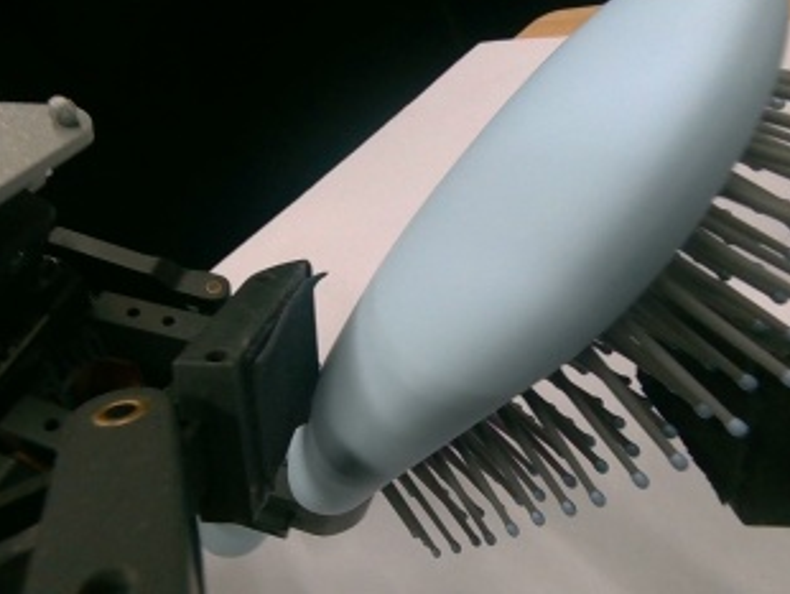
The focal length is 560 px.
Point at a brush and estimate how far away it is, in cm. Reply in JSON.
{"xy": [584, 256], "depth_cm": 6.3}
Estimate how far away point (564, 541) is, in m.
0.20
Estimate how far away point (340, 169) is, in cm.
52.1
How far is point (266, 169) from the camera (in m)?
1.15
